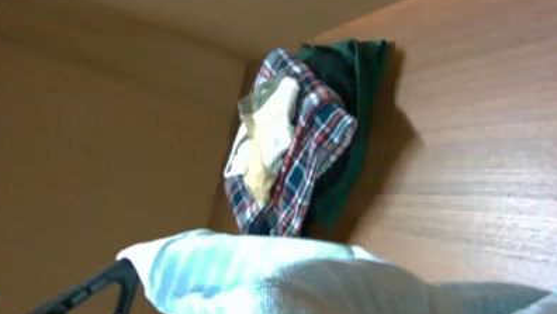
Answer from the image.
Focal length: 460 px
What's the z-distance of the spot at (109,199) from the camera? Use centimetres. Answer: around 85.9 cm
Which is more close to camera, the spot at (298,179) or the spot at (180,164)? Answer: the spot at (298,179)
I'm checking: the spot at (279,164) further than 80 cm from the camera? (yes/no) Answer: no
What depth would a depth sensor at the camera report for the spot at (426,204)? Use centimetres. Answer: around 46.5 cm
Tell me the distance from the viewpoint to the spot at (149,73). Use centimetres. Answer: around 89.7 cm
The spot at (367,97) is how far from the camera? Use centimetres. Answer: around 55.9 cm
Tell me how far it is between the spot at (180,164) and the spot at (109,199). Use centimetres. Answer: around 15.6 cm
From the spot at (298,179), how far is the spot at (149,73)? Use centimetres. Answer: around 49.1 cm
